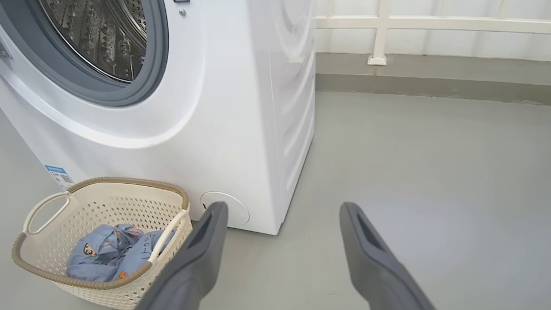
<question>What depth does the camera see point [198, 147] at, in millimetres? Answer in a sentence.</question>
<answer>The range from the camera to point [198, 147] is 475 mm.</answer>
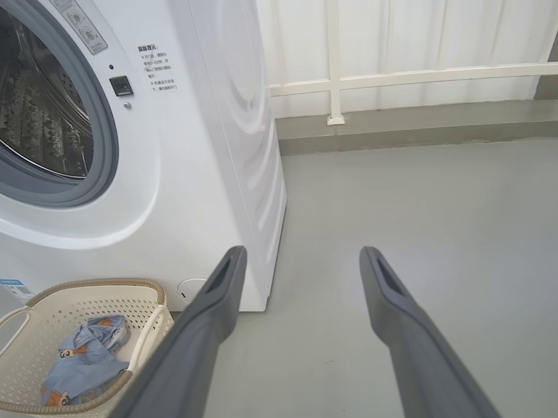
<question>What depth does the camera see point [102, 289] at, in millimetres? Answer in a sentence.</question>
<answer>The range from the camera to point [102, 289] is 553 mm.</answer>
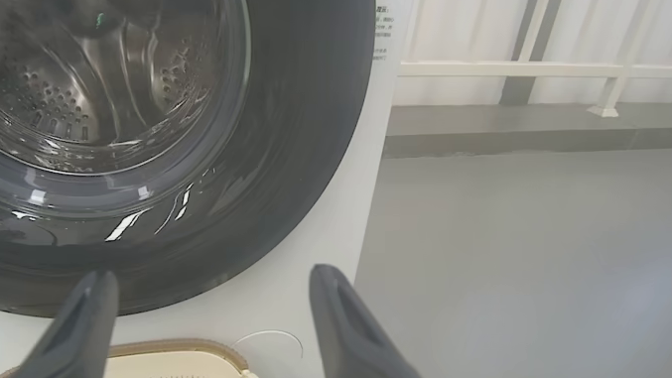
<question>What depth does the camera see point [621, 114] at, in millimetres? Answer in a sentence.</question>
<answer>The range from the camera to point [621, 114] is 1734 mm.</answer>
